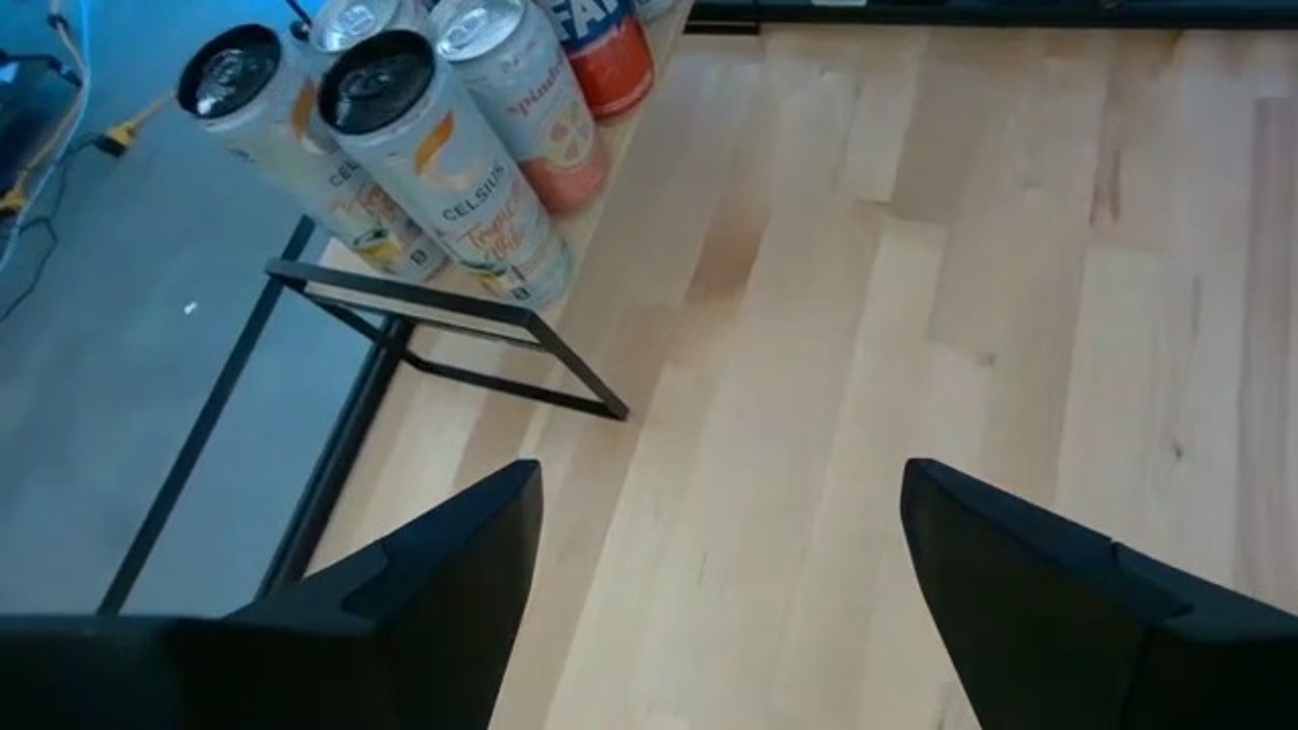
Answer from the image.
If the red can seen at (597,61) is handed over to where the silver can seen at (398,110) sits, which way does it travel in the image, right or left? Return JSON.

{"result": "left"}

A person stands opposite the camera, facing it. Is 'reach right from the silver can seen at (398,110)' the right advice for getting the red can seen at (597,61)? Return JSON.

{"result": "no"}

